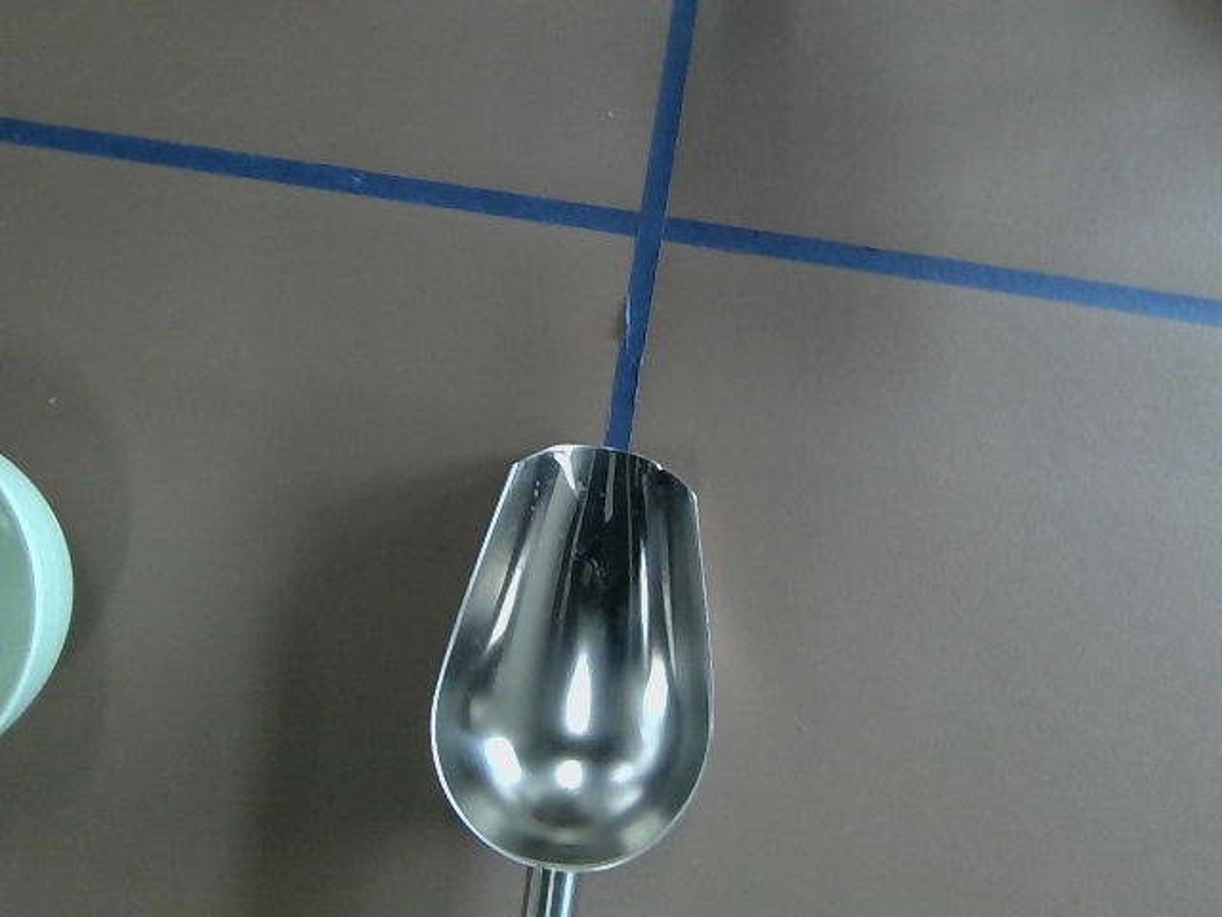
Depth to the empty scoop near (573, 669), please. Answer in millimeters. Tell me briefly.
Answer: Roughly 319 mm from the viewpoint.
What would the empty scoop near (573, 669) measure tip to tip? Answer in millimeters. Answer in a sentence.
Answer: It's 149 mm long.
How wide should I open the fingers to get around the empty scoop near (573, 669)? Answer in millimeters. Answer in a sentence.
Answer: I'd put it at 97 mm.
